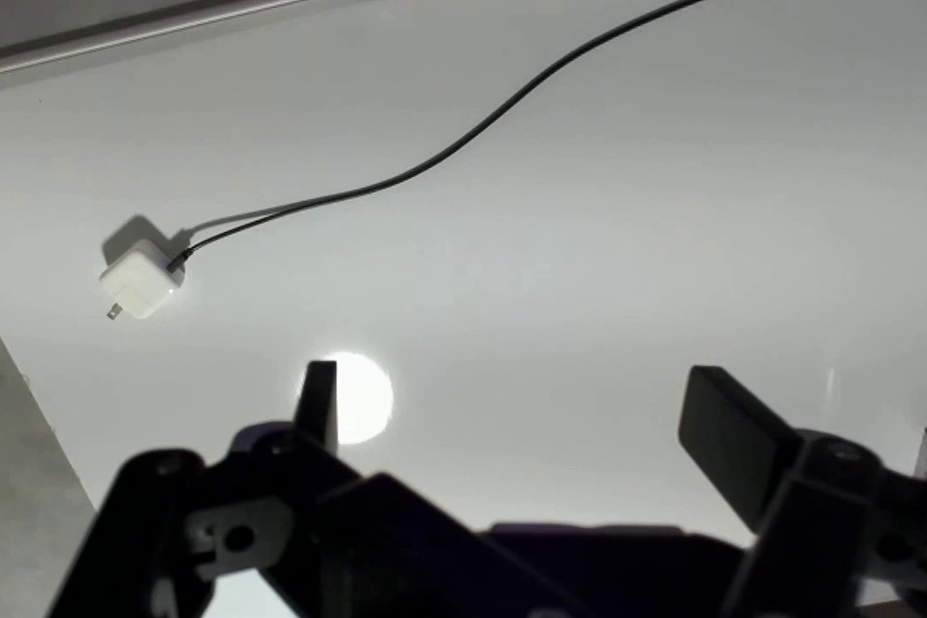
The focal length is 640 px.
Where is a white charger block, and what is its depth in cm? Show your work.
Pixel: (138, 280)
Edge pixels: (113, 261), (158, 307)
Apparent span = √((158 - 113)² + (307 - 261)²) = 64 px
Real span ≈ 4.5 cm
Depth = focal length · real span / apparent span = 640 · 4.5 / 64 = 45.0 cm
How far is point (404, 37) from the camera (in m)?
0.443
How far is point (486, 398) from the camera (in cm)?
57.4
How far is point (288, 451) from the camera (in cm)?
11.3
